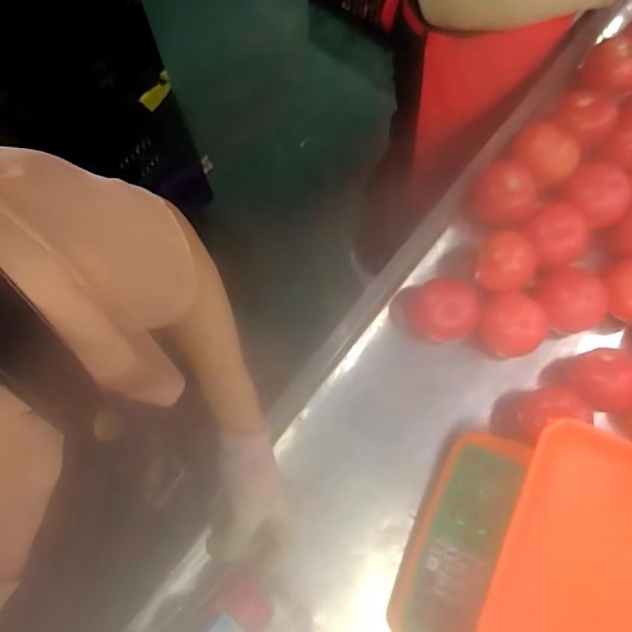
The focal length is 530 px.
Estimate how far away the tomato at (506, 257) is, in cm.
61.2
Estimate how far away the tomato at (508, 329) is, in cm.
60.8
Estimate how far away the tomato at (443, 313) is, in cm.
61.3
